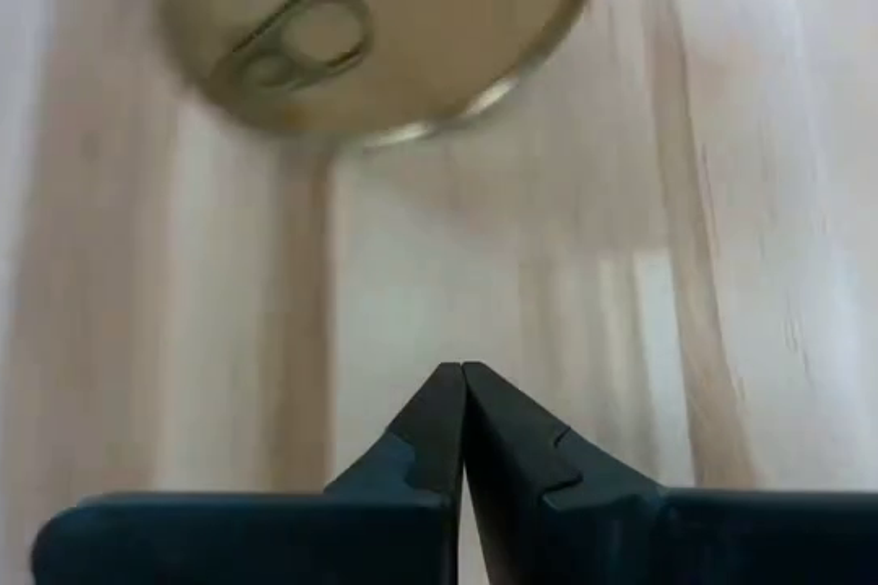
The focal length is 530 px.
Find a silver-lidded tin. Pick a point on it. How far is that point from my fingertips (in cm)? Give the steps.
Where the fingertips would meet: pixel (466, 389), depth ≈ 11.0 cm
Silver-lidded tin: pixel (369, 72), depth ≈ 15.1 cm
Ahead = object depth − fingertip depth = 15.1 − 11.0 = 4.1 cm
Right of the fingertips ≈ -2.4 cm
Down from the fingertips ≈ -8.4 cm
Total distance = √(ahead² + right² + down²) = √(4.1² + (-2.4)² + (-8.4)²) = 9.7 cm
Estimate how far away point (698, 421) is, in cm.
13.0
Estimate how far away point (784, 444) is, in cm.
12.8
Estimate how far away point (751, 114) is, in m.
0.145
